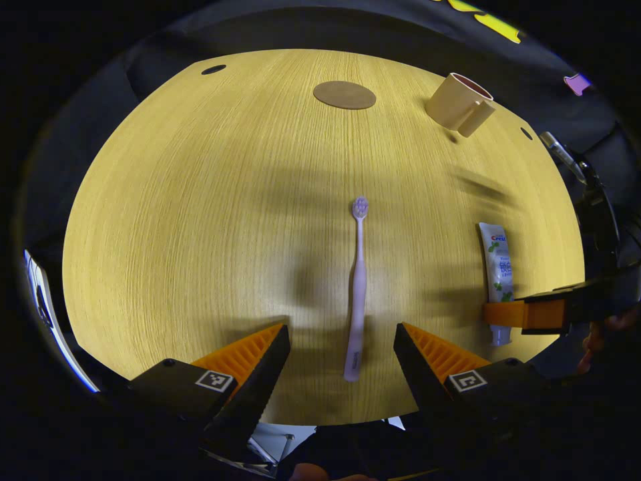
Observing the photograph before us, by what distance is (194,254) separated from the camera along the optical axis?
0.151m

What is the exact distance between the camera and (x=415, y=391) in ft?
0.265

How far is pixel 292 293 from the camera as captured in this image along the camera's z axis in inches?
5.93

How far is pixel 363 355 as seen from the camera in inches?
5.53

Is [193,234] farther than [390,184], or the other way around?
[390,184]

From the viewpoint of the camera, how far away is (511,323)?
4.40 inches

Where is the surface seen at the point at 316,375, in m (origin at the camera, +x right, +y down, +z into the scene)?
(-0.007, 0.119, 0.133)

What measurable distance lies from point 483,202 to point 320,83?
0.286 meters

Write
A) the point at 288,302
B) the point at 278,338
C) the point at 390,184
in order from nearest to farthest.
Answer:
1. the point at 278,338
2. the point at 288,302
3. the point at 390,184

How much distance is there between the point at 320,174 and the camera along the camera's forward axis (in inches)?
7.09

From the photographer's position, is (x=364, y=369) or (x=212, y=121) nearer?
(x=364, y=369)

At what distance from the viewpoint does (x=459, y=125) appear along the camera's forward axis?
0.209 m

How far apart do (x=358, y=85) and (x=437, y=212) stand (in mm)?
244

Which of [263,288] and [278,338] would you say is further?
[263,288]

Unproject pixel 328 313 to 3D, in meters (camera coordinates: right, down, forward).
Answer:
(0.005, 0.062, 0.148)

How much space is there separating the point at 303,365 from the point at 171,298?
122 millimetres

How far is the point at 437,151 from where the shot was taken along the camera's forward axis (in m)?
0.205

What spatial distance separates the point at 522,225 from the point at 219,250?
0.358 meters

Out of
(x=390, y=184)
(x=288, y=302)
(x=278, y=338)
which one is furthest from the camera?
(x=390, y=184)

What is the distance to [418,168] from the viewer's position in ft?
0.634

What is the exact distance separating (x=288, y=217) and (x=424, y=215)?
0.122m

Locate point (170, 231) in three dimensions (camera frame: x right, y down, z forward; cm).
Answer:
(-13.4, -0.9, 15.3)

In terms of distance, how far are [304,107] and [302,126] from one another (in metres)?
0.044
